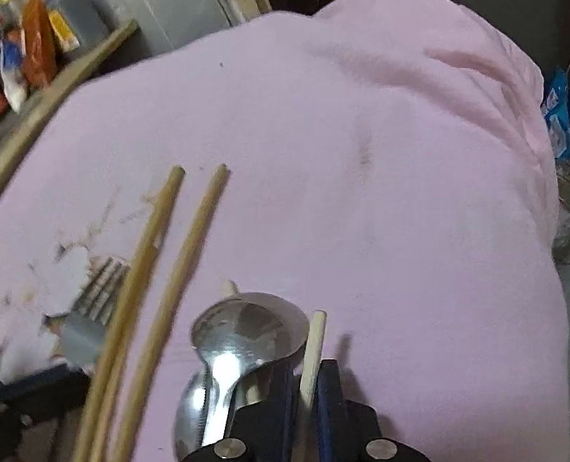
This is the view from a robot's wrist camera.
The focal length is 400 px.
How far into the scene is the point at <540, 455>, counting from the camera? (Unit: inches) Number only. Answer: 3.3
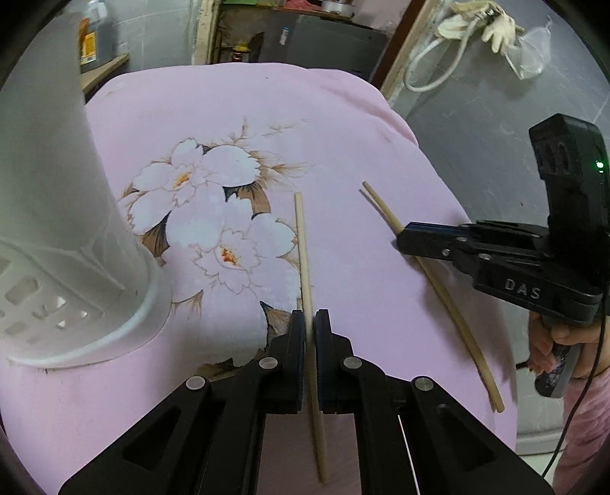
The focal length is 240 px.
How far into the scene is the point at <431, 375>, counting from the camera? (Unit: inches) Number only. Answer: 4.7
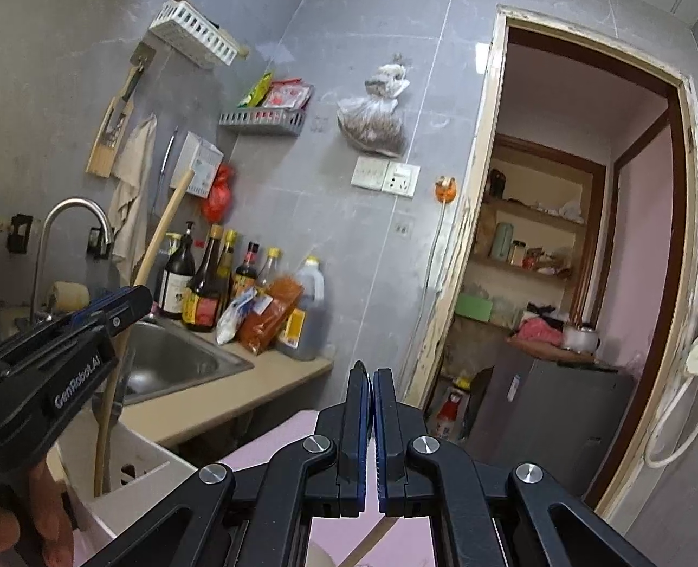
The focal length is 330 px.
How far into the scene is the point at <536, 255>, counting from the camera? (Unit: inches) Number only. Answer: 74.5
